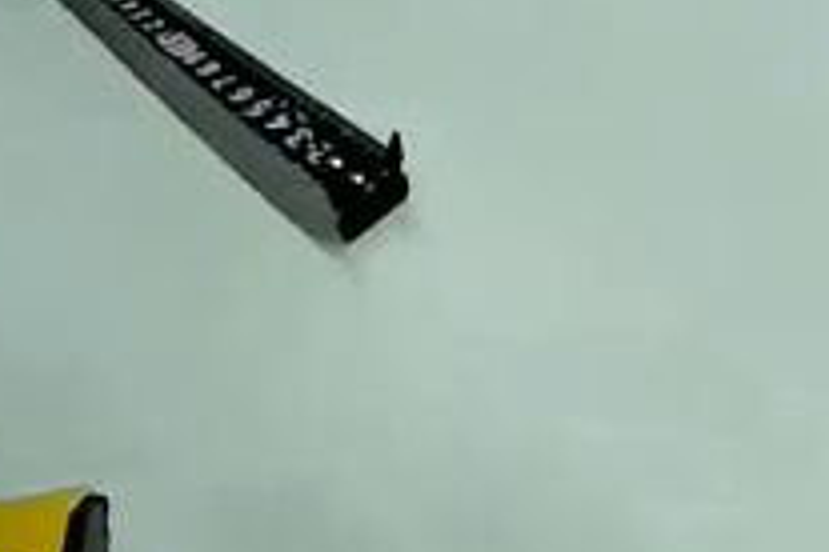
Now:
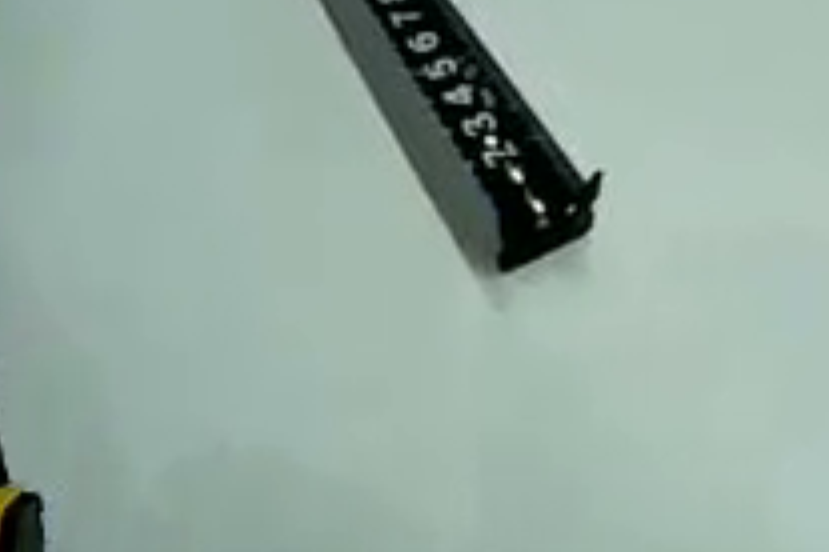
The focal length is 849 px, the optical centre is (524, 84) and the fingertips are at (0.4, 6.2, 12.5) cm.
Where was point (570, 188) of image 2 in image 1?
[379, 157]
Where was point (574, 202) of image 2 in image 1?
[385, 165]
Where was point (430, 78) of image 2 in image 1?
[253, 116]
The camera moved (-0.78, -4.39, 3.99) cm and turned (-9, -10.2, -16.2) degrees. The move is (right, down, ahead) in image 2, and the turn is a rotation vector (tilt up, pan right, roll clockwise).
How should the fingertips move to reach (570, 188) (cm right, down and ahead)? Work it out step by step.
Match in image 1: (379, 157)
Lens distortion: small
Without the rotation = (379, 157) rotated by (9, 10.2, 16.2) degrees = (534, 3)
Shift in y = 3 − 188 = -185 px
Pixels from centre = 3 − 84 = -81 px
Depth = (focal length × move down − pixels from centre × move ahead) ÷ shift = (849 × (-4.39) − (-81) × 3.99) ÷ (-185) = (-3727.11 − (-323.19)) ÷ (-185) = -3403.92 ÷ (-185) = 18.4 cm
Right of the camera = (x − centre x) × depth ÷ focal length = (570 − 524) × 18.4 ÷ 849 = 1.0 cm
Down from the camera = (y − centre y) × depth ÷ focal length = (188 − 84) × 18.4 ÷ 849 = 2.3 cm
Offset = (right, down, depth) − fingertips = (1.0, 2.3, 18.4) − (0.4, 6.2, 12.5) = (0.6, -3.9, 5.9) cm
Between the fingers? no
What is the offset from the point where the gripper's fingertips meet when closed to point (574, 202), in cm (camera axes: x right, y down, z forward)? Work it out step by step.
Match in image 1: (385, 165)
Lens distortion: small
Without the rotation = (385, 165) rotated by (9, 10.2, 16.2) degrees = (538, 12)
Shift in y = 12 − 202 = -190 px
Pixels from centre = 12 − 84 = -72 px
Depth = (focal length × move down − pixels from centre × move ahead) ÷ shift = (849 × (-4.39) − (-72) × 3.99) ÷ (-190) = (-3727.11 − (-287.28)) ÷ (-190) = -3439.83 ÷ (-190) = 18.1 cm
Right of the camera = (x − centre x) × depth ÷ focal length = (574 − 524) × 18.1 ÷ 849 = 1.1 cm
Down from the camera = (y − centre y) × depth ÷ focal length = (202 − 84) × 18.1 ÷ 849 = 2.5 cm
Offset = (right, down, depth) − fingertips = (1.1, 2.5, 18.1) − (0.4, 6.2, 12.5) = (0.7, -3.7, 5.6) cm
Between the fingers? no
